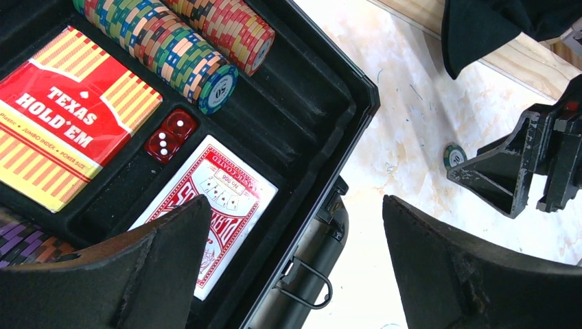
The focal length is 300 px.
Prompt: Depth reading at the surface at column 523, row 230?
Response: Roughly 401 millimeters from the viewpoint.

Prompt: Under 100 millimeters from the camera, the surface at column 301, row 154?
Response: No

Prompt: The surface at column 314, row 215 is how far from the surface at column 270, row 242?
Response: Just about 36 millimeters.

